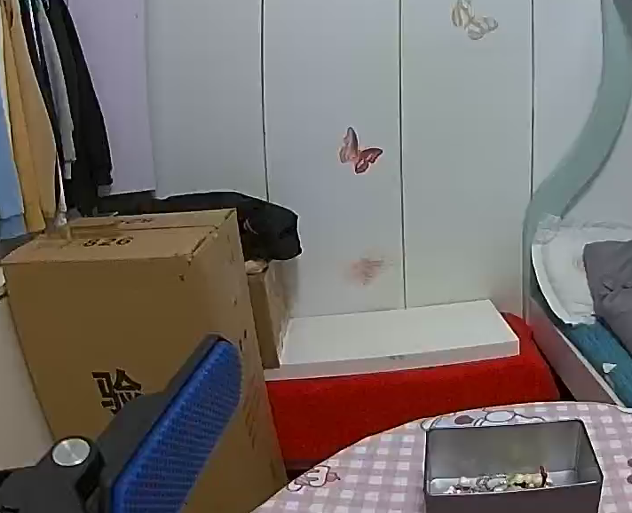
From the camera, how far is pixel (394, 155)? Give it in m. In this image, the depth of pixel (394, 155) is roughly 1.560 meters.
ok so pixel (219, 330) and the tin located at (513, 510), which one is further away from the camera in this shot Depth comparison of pixel (219, 330) and the tin located at (513, 510): the farther is pixel (219, 330).
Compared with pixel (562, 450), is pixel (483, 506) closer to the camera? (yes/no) Yes.
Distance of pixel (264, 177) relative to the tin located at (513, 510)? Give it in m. Between the tin located at (513, 510) and pixel (264, 177), the distance is 1.324 meters.
